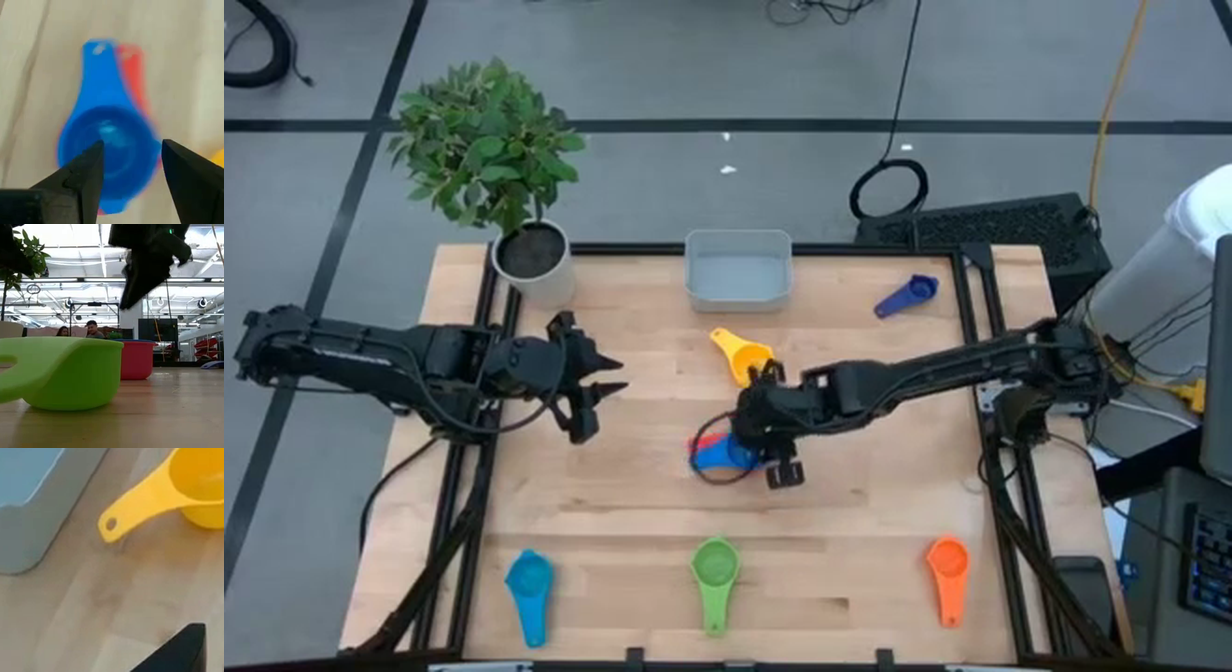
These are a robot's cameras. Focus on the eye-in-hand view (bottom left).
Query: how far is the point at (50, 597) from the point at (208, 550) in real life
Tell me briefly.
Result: Approximately 0.131 meters.
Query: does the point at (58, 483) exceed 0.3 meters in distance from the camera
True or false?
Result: True.
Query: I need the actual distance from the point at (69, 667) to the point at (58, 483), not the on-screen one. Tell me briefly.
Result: roughly 0.147 meters
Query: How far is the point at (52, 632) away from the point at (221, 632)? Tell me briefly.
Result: ~0.128 meters
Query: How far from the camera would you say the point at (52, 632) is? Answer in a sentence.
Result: That's 0.355 meters.
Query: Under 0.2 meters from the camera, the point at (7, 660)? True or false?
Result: False.
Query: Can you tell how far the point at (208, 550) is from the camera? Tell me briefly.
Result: Approximately 0.357 meters.
